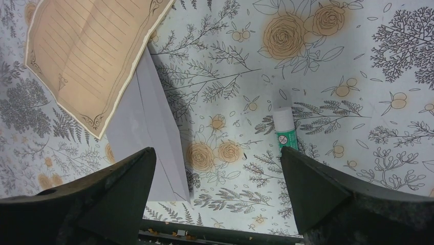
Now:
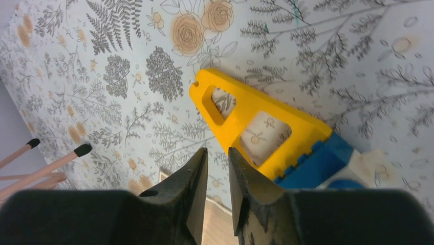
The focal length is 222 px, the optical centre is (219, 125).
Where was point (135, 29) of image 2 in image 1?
out of view
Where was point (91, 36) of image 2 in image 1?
out of view
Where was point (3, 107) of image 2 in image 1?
out of view
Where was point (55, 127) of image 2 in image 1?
out of view
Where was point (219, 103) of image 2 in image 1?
out of view
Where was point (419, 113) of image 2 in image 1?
out of view
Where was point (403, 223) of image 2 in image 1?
on the gripper
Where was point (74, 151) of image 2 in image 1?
out of view
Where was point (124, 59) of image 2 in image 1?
out of view
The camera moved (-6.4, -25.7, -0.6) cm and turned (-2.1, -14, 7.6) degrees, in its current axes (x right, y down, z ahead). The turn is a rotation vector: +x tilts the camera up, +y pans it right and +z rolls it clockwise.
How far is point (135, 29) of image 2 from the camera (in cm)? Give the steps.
Match in image 1: out of view, so can't triangulate
Depth by eye: about 25.5 cm
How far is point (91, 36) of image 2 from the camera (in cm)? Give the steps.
Match in image 1: out of view, so can't triangulate
Depth by eye: about 30.2 cm
